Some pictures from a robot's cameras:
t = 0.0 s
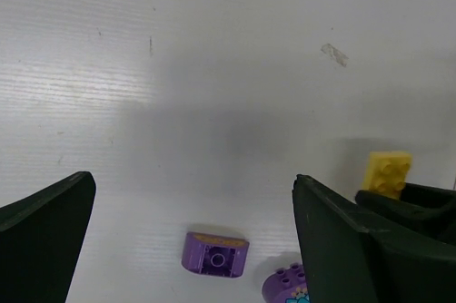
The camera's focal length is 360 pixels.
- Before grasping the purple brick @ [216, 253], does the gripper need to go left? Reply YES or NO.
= NO
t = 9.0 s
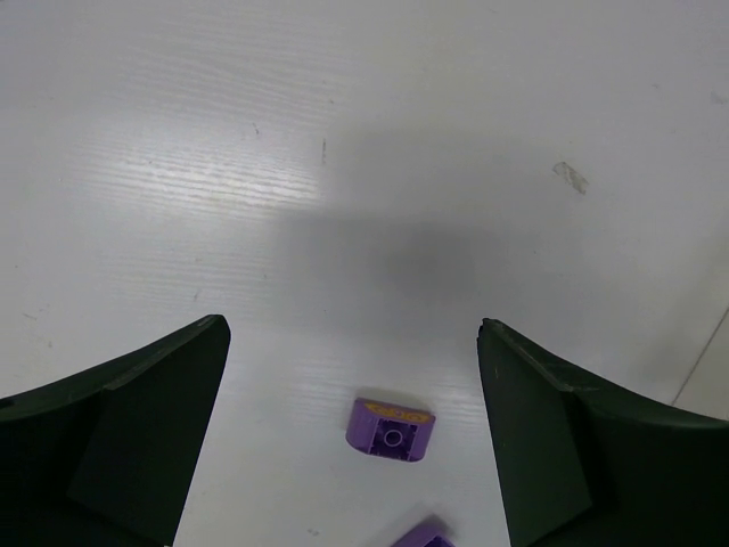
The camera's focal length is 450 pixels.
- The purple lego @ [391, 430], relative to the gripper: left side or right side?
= right
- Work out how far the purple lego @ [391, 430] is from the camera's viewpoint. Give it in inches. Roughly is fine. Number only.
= 13
